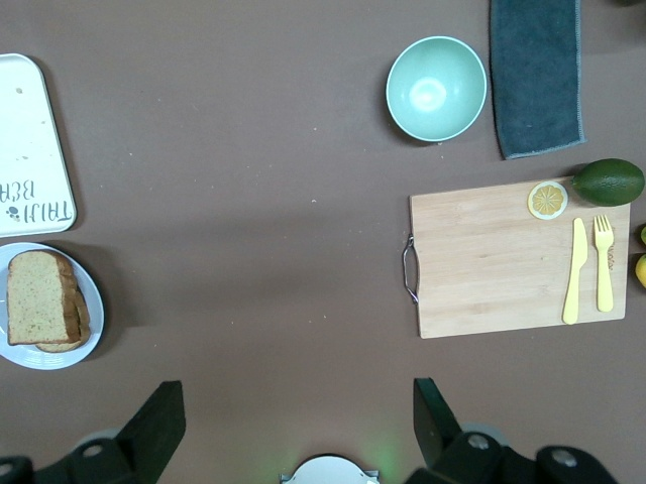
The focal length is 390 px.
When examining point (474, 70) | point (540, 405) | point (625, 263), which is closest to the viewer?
point (474, 70)

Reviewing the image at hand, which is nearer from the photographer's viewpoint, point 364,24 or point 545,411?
point 364,24

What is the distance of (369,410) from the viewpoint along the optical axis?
0.69 m

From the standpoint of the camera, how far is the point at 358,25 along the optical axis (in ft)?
1.79

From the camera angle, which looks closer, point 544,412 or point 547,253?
point 547,253

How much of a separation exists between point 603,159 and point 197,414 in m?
0.77

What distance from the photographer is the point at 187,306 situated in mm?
650

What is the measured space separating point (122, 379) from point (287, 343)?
0.30 m

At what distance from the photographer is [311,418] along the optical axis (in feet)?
2.27

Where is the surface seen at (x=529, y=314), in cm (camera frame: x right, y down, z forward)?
(33.1, 11.5, 63.0)

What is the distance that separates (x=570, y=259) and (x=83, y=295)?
774 millimetres

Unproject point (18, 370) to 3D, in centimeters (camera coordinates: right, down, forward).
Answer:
(-54.6, 22.7, 68.9)

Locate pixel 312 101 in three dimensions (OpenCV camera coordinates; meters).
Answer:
(-0.019, -0.209, 0.571)

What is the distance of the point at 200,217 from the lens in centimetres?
61.5

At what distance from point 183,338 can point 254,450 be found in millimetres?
250

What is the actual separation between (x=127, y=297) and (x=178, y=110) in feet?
1.05

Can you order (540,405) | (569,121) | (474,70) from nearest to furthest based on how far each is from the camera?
(474,70), (569,121), (540,405)

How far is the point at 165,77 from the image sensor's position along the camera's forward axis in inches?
22.38

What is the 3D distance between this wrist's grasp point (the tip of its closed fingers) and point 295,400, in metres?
0.57

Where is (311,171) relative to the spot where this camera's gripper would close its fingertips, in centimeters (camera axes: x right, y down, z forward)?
(-1.0, -16.9, 43.1)

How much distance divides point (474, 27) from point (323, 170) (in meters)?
0.29

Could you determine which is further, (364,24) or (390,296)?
(390,296)

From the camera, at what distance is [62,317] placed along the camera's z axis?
1.869ft

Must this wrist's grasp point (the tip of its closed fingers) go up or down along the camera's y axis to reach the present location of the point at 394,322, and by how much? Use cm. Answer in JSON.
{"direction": "down", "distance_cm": 7.1}

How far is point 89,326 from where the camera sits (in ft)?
2.06

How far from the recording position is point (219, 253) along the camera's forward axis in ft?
2.06

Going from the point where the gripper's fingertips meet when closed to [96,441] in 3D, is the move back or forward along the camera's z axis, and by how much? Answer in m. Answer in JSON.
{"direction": "back", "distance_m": 0.056}
